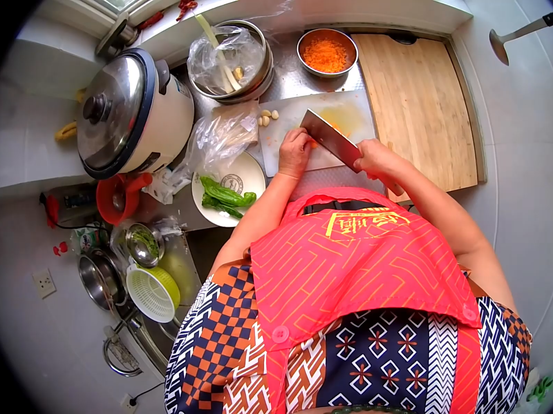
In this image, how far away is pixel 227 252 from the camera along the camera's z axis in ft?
1.15

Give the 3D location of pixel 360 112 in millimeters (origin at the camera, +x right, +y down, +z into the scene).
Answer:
(211, -246, 477)

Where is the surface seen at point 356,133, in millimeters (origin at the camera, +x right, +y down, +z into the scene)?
(199, -188, 489)

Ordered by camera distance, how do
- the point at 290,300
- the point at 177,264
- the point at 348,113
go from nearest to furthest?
the point at 290,300 → the point at 348,113 → the point at 177,264

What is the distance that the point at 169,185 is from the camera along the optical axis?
55.1cm

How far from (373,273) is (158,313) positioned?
792mm

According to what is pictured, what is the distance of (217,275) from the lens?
224mm

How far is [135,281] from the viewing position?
0.63 metres

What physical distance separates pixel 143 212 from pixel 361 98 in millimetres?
735

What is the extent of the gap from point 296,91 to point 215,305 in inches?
20.17

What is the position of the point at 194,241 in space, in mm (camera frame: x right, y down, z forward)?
(-416, 176, 1016)

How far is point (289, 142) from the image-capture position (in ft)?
1.48

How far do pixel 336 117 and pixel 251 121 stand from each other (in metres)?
0.21

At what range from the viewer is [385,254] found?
15.6cm

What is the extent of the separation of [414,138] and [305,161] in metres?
0.31

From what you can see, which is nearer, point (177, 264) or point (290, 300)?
point (290, 300)

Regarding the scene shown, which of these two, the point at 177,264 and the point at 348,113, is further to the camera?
the point at 177,264

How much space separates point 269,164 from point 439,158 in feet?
1.57

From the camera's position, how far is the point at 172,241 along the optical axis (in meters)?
0.63

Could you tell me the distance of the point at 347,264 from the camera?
0.19 metres

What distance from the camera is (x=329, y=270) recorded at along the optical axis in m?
0.19

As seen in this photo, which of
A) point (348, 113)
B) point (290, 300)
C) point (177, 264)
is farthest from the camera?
point (177, 264)
